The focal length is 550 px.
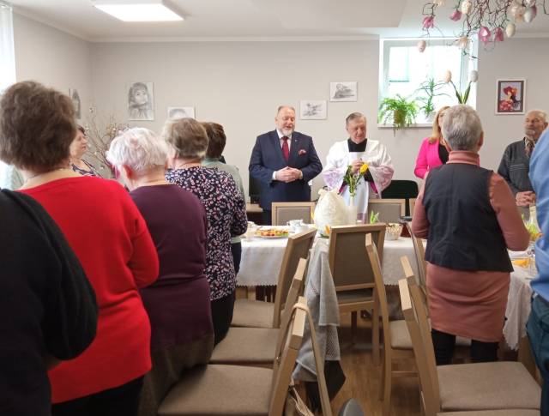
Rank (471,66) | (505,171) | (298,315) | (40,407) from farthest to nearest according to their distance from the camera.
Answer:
(471,66), (505,171), (298,315), (40,407)

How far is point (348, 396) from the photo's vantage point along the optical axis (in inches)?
117

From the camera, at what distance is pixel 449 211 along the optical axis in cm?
234

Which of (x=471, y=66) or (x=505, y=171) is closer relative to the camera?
(x=505, y=171)

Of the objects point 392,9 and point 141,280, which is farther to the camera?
point 392,9

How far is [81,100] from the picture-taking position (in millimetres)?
7066

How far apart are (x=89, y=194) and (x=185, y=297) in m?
0.63

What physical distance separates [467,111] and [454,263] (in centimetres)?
64

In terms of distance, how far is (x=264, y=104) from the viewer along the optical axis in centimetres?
723

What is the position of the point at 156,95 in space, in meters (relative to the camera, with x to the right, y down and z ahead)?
(-1.57, -1.50, 7.32)

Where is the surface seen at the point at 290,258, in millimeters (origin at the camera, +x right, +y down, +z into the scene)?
(77, 246, 2668)

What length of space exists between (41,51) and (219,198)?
469 cm

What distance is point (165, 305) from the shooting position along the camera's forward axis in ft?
6.10

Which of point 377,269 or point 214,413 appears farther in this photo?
point 377,269

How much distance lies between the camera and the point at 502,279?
2.32m

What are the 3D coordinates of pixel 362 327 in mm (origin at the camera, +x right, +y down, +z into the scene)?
(648, 879, 4051)

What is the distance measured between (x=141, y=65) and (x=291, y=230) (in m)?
4.39

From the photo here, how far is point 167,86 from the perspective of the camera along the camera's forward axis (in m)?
7.30

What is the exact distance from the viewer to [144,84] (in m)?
7.31

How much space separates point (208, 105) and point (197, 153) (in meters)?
5.18

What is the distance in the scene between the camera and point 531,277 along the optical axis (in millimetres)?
2617

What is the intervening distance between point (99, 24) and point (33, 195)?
5.63m

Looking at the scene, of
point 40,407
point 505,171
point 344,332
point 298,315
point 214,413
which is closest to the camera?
point 40,407
